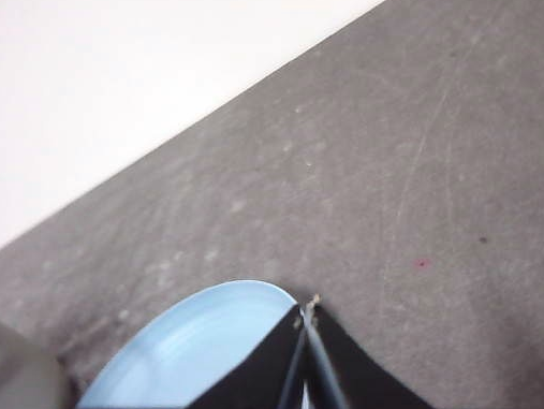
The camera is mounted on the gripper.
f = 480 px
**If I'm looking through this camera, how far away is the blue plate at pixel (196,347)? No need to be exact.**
approximately 14 in

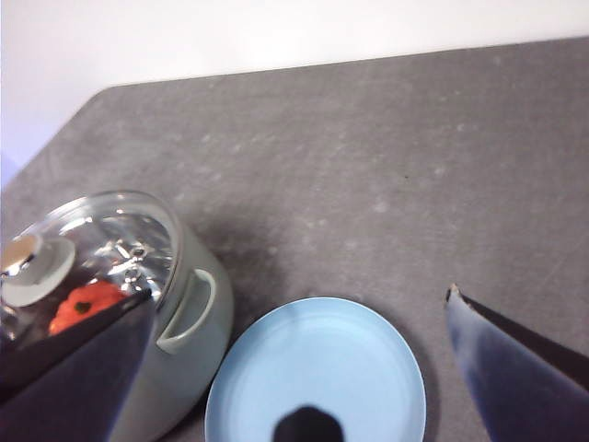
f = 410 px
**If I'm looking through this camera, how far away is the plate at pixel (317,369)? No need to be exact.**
approximately 16 in

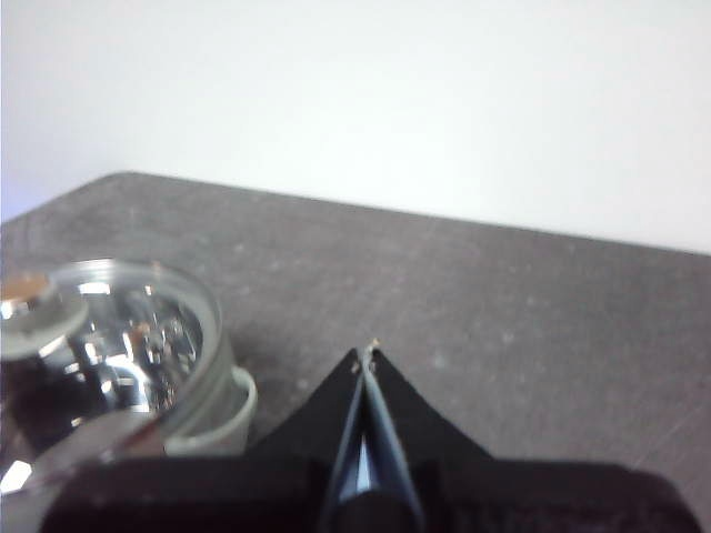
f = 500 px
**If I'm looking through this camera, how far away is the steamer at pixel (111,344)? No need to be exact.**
approximately 18 in

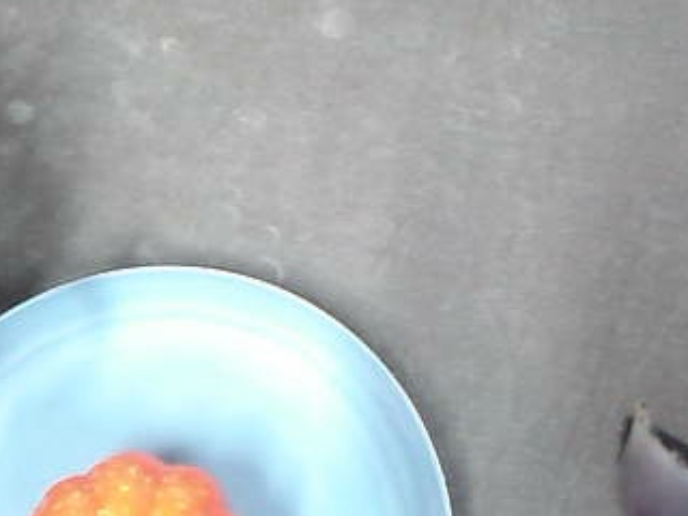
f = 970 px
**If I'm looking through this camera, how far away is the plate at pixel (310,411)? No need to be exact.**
approximately 14 in

